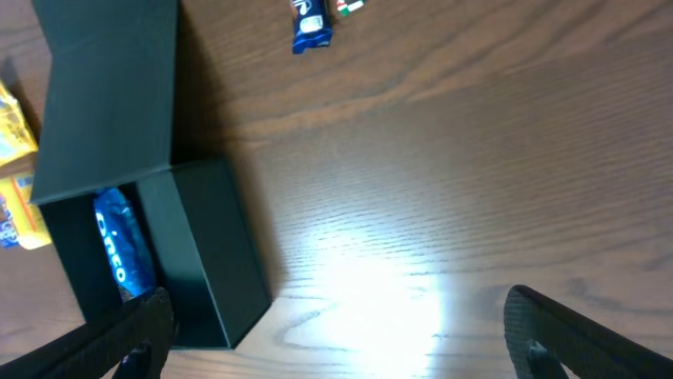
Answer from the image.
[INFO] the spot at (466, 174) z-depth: 294 mm
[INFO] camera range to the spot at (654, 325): 277 mm
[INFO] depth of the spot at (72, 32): 391 mm
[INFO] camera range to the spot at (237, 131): 354 mm
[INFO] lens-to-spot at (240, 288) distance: 346 mm
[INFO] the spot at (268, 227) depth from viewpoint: 370 mm
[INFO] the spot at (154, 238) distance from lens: 424 mm
